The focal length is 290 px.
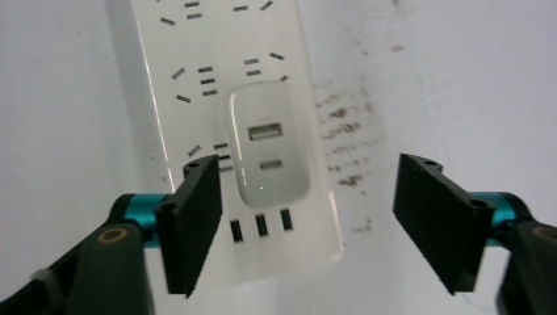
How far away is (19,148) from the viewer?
0.561ft

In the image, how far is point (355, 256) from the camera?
0.189 m

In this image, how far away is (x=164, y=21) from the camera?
15.1 centimetres

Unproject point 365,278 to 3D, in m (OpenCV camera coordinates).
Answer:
(0.059, 0.081, 0.190)

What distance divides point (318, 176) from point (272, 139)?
3.2cm

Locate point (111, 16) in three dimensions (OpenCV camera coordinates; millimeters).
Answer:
(-103, -87, 175)

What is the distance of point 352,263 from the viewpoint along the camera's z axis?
189 millimetres

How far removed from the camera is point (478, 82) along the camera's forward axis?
0.198 metres

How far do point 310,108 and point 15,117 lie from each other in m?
0.177

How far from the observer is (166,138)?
0.497 ft

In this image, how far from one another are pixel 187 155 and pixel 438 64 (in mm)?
176

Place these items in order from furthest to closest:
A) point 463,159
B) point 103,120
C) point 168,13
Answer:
point 463,159
point 103,120
point 168,13

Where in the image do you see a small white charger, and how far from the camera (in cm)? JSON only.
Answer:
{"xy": [267, 145], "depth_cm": 15.6}

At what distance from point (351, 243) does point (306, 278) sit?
0.037m

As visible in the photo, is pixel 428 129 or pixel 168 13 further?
pixel 428 129

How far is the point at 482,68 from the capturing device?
0.651 ft

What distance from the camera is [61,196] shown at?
6.82 inches

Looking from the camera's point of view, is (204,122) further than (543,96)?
No
